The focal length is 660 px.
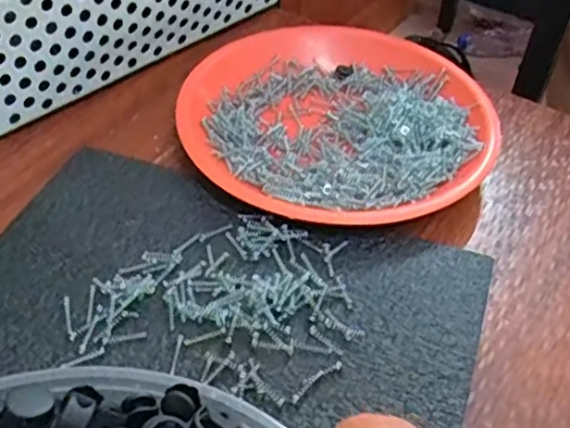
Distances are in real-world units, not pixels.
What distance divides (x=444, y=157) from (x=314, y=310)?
0.13 meters

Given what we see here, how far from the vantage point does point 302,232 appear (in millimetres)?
356

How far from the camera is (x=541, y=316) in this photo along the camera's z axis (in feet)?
1.14

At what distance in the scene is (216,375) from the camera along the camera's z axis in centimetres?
29.9

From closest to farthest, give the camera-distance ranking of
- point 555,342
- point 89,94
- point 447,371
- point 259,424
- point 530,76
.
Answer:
point 259,424
point 447,371
point 555,342
point 89,94
point 530,76

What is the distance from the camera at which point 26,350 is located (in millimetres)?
305

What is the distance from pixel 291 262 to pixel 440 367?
0.09 meters

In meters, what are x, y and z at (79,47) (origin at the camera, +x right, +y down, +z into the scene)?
(-0.127, -0.103, 0.415)

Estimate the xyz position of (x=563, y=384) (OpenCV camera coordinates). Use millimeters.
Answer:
(135, 83, 320)

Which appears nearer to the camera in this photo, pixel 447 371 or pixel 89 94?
pixel 447 371

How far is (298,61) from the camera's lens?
471 millimetres

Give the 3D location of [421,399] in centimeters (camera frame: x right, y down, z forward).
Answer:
(6.0, 8.2, 29.3)

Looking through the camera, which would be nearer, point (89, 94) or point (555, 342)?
point (555, 342)

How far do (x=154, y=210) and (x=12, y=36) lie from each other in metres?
0.13

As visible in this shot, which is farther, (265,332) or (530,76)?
(530,76)

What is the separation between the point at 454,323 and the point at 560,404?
0.06 metres

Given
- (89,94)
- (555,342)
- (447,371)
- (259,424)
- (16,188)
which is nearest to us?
(259,424)

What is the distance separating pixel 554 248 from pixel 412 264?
9.5cm

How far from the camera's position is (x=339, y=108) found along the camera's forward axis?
0.44 m

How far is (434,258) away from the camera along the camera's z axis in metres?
0.35

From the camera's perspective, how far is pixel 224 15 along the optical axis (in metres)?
0.50

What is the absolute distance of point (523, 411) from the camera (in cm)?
30.5

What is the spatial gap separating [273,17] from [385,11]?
990 mm
